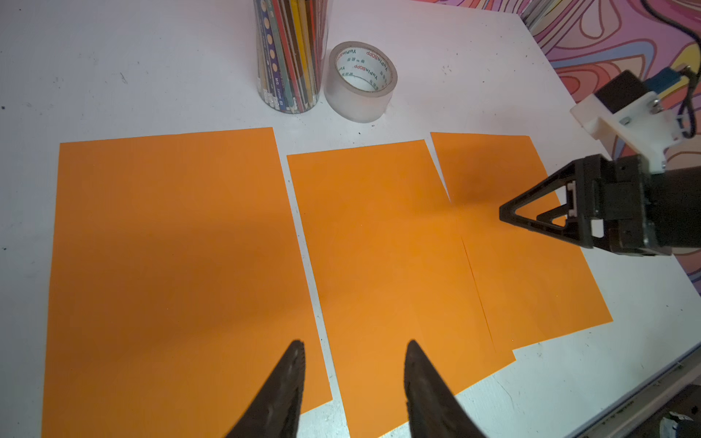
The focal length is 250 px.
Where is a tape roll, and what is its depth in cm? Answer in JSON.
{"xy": [368, 62], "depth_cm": 36.3}
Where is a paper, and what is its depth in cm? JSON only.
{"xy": [541, 297], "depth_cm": 32.6}
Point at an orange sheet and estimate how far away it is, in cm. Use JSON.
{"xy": [395, 285], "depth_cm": 28.3}
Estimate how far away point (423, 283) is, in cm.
29.2
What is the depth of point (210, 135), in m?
0.29
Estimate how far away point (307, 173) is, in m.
0.30
